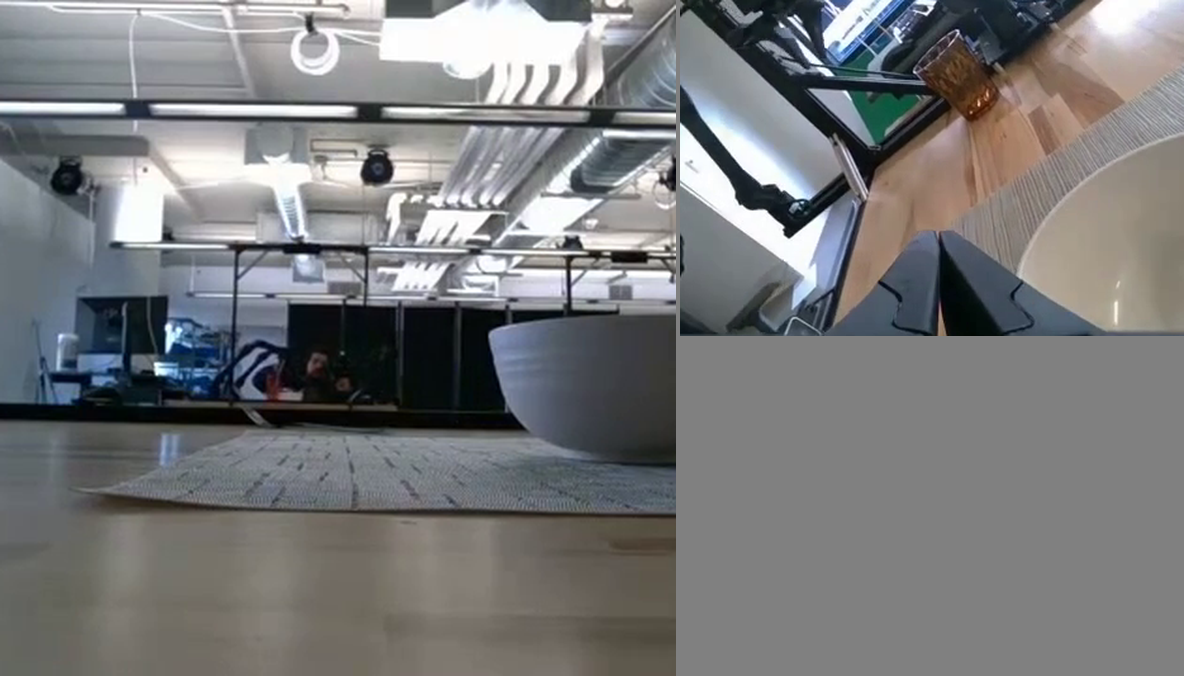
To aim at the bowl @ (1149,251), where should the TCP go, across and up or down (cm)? 12.4 to the right, 6.3 down
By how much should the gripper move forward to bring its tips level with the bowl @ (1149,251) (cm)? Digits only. 10.1
